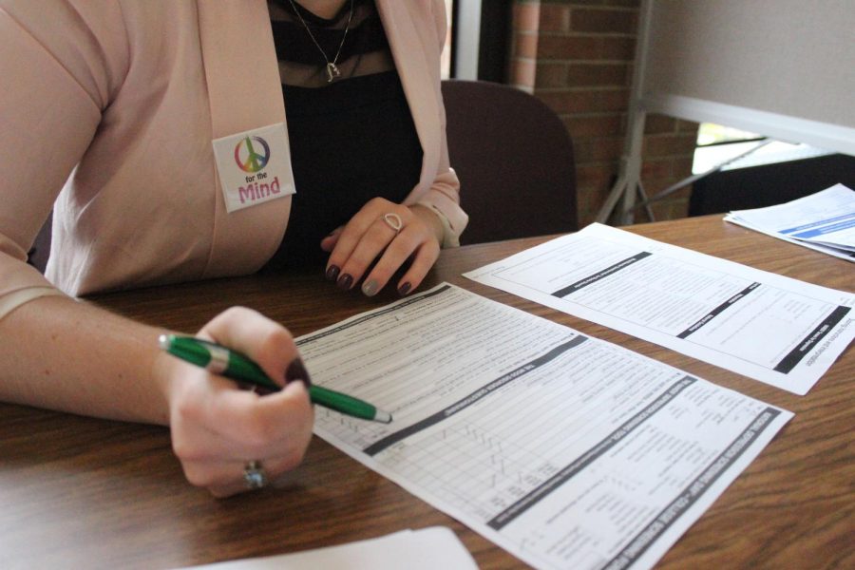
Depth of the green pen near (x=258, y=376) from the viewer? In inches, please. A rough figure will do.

approximately 23 in

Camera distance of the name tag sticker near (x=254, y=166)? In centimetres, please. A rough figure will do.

approximately 84 cm

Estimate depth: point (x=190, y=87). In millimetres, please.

approximately 807 mm

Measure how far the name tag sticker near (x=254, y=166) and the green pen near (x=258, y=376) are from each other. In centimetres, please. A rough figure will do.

approximately 30 cm

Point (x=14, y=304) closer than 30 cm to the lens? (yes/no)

no

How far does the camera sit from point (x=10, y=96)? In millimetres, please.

approximately 709 mm

